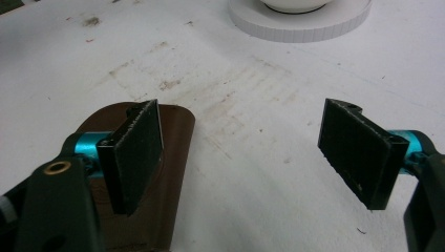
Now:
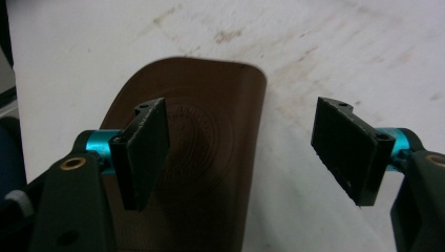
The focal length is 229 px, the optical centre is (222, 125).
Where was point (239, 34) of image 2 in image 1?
[179, 82]
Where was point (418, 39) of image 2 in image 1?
[301, 84]
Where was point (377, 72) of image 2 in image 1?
[274, 108]
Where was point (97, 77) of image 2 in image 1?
[56, 120]
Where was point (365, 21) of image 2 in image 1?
[268, 72]
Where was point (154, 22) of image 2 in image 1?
[110, 74]
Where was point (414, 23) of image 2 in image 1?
[298, 74]
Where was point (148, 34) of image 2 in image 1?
[104, 83]
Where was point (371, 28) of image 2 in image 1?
[272, 77]
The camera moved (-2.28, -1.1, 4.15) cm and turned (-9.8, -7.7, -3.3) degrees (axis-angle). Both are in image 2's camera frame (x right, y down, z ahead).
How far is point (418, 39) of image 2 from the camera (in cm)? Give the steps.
Match in image 1: (301, 84)
Lens distortion: small
Without the rotation = (301, 84) rotated by (9.8, 7.7, 3.3) degrees = (346, 44)
Disparity in x = 346 - 418 = -72 px
Pixels from centre = 346 - 222 = 124 px
Depth = (focal length * move right - pixels from centre * move ahead) / disparity = (229 * (-2.28) - 124 * 4.15) / (-72) = (-522.12 - 514.6) / (-72) = -1036.72 / (-72) = 14.4 cm
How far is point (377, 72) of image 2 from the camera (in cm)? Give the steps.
Match in image 1: (274, 108)
Lens distortion: small
Without the rotation = (274, 108) rotated by (9.8, 7.7, 3.3) degrees = (312, 70)
Disparity in x = 312 - 377 = -65 px
Pixels from centre = 312 - 222 = 90 px
Depth = (focal length * move right - pixels from centre * move ahead) / disparity = (229 * (-2.28) - 90 * 4.15) / (-65) = (-522.12 - 373.5) / (-65) = -895.62 / (-65) = 13.8 cm
